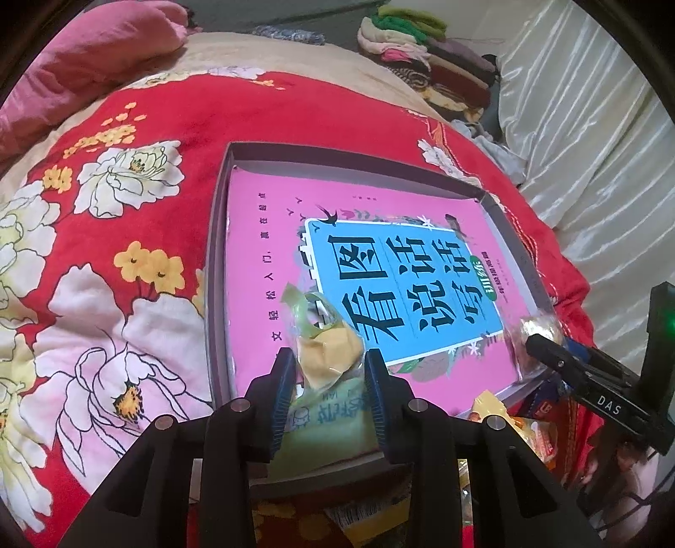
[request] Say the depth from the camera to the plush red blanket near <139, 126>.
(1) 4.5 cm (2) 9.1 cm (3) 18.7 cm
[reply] (3) 18.7 cm
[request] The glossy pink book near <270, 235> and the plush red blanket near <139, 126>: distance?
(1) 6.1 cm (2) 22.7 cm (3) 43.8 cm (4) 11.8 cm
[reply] (2) 22.7 cm
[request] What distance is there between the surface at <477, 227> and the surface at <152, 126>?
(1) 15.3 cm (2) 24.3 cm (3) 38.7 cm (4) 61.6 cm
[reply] (3) 38.7 cm
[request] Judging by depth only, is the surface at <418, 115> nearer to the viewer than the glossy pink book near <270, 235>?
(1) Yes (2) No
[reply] (2) No
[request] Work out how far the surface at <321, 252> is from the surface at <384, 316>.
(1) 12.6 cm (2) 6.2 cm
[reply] (2) 6.2 cm
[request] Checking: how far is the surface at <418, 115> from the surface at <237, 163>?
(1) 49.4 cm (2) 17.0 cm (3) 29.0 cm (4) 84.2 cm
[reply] (1) 49.4 cm
